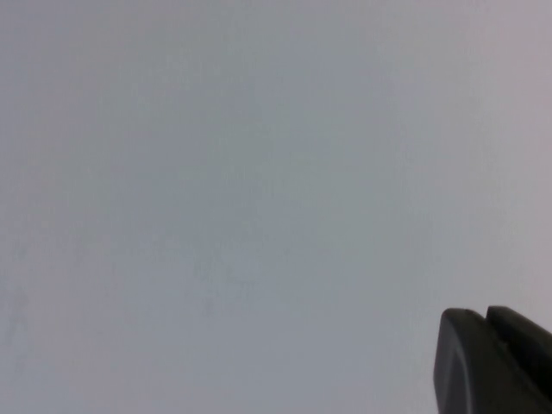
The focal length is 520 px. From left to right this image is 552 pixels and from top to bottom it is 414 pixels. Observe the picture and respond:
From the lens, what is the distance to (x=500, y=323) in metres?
0.101

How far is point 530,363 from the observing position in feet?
0.288

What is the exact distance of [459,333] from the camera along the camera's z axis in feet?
0.320

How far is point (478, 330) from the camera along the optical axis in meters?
0.097

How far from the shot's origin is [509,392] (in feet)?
0.253

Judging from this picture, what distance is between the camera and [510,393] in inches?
3.03

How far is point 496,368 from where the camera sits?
0.084 meters

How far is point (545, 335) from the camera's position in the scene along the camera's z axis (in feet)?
0.313

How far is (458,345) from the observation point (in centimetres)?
9.5
